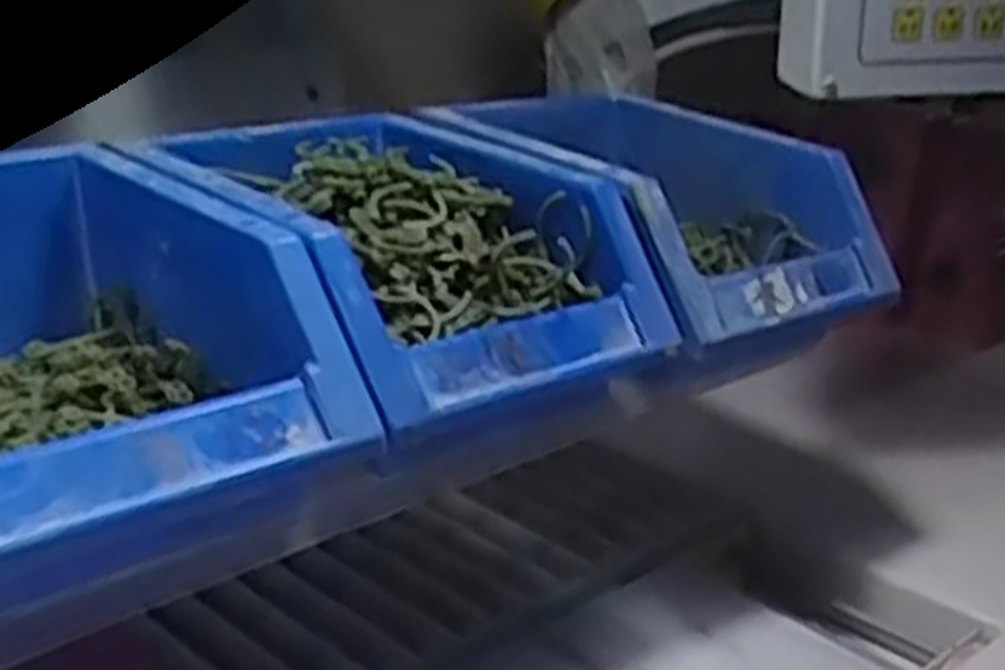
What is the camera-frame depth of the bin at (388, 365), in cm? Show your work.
Edges: (129, 150), (677, 343)
True size across the line of sight ≈ 20.9 cm
Size in the image = √((677 − 129)² + (343 − 150)²) = 581 px
Focal length ≈ 1210 px
Depth = focal length × true size ÷ size in the image = 1210 × 20.9 ÷ 581 = 43.5 cm
